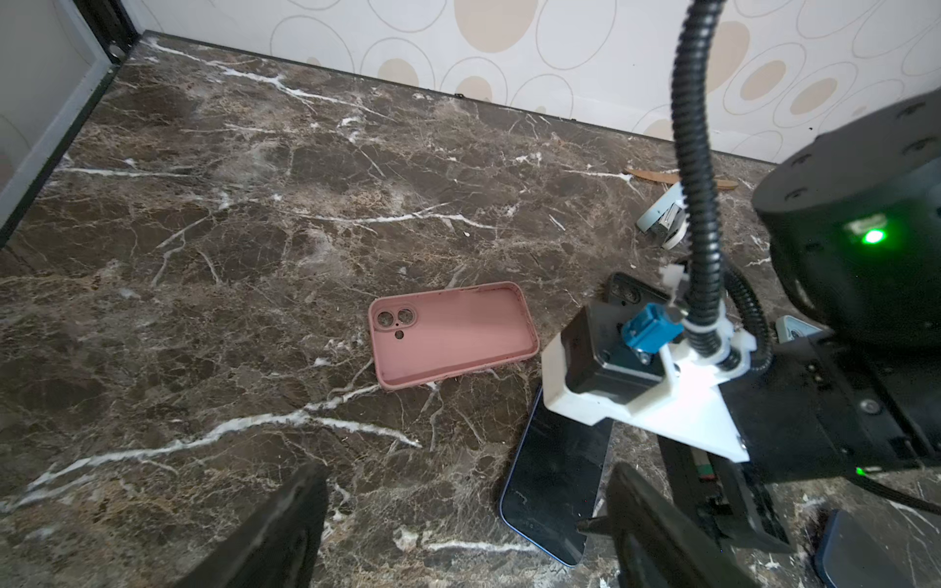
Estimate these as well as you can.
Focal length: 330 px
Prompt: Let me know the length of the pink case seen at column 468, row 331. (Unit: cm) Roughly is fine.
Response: close to 15 cm

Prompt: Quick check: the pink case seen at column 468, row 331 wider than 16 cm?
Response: no

